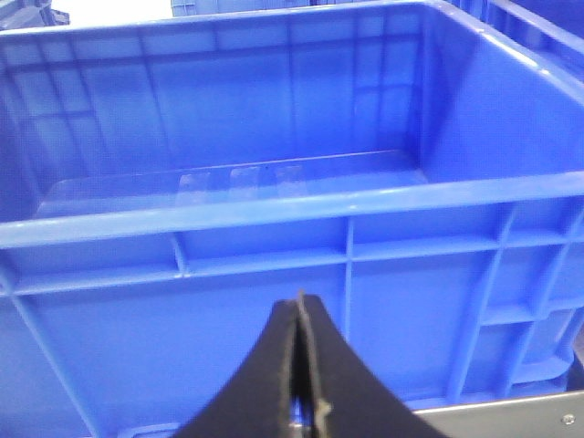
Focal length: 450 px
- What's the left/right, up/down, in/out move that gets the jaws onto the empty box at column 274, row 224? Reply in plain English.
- Go 0.008 metres left, 0.007 metres up and 0.056 metres forward.
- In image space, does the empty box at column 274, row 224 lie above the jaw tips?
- Yes.
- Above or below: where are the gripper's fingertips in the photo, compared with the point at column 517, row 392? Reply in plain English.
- In the photo, the gripper's fingertips are above the point at column 517, row 392.
